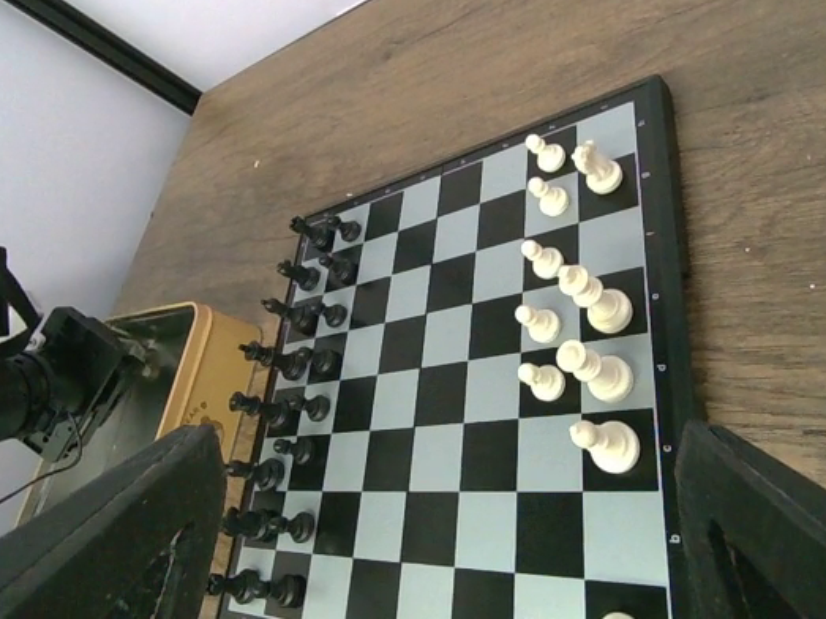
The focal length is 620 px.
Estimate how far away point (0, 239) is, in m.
0.679
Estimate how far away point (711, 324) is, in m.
0.262
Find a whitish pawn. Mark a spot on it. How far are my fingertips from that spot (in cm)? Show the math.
Where the fingertips would meet: at (449, 462), depth ≈ 9.5 cm
Whitish pawn: at (548, 153), depth ≈ 33.2 cm
Ahead = object depth - fingertip depth = 33.2 - 9.5 = 23.7 cm
Right of the fingertips ≈ 5.7 cm
Down from the fingertips ≈ -8.1 cm
Distance = √(ahead² + right² + down²) = √(23.7² + 5.7² + (-8.1)²) = 25.7 cm
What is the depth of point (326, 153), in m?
0.536
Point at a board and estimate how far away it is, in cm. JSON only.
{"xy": [458, 504], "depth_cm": 28.4}
